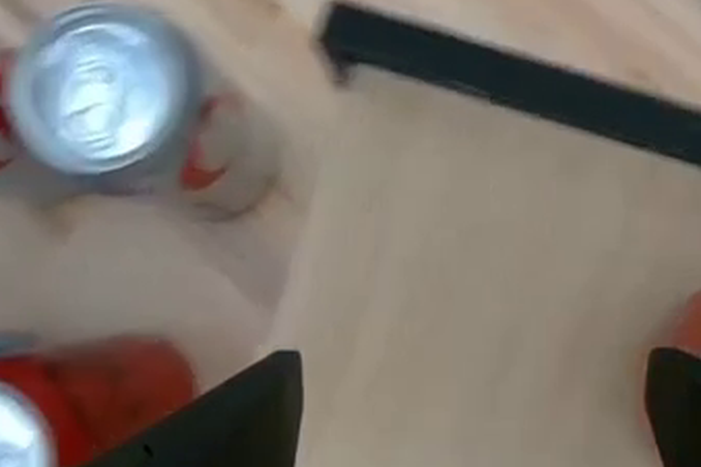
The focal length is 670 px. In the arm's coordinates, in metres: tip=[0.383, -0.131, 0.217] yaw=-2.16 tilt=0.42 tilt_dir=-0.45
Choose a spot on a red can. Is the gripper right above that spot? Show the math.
Red can: at (36, 410)
Spot straight below the gripper: (473, 342)
Gap right in the image: about -0.136 m
Gap up in the image: about -0.023 m
Image right, in the arm's axes = (cos(yaw), sin(yaw)) = (cos(-2.16), sin(-2.16)) = (-0.556, -0.831)
Image up, in the arm's axes = (-sin(yaw), cos(yaw)) = (0.831, -0.556)
Move = gap right * image right + gap up * image up = -0.136 * (-0.556, -0.831) + (-0.023) * (0.831, -0.556) = (0.057, 0.126) m
Target = tip + move = (0.383, -0.131) + (0.057, 0.126) = (0.440, -0.005) m
Distance to move = sqrt(0.057^2 + 0.126^2) = 0.138 m
Lined up (within 0.02 m)? 0.138 >= 0.02, so no
